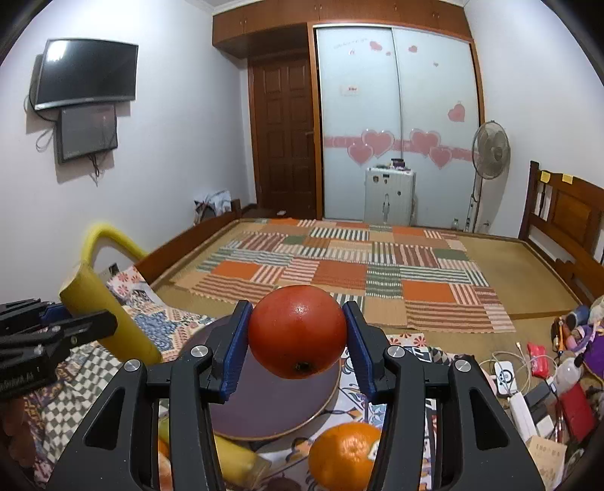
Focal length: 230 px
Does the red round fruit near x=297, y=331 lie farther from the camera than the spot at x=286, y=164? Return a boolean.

False

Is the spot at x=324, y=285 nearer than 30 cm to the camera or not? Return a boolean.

False

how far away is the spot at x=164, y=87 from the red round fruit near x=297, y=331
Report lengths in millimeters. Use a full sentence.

The direct distance between the red round fruit near x=297, y=331 and the spot at x=164, y=87 works out to 1988 mm.

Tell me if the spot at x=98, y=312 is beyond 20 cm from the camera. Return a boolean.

False

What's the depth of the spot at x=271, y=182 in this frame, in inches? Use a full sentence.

From where the picture was taken, the spot at x=271, y=182 is about 108.2 in away.

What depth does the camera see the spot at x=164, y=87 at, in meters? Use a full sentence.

The spot at x=164, y=87 sits 1.245 m from the camera.

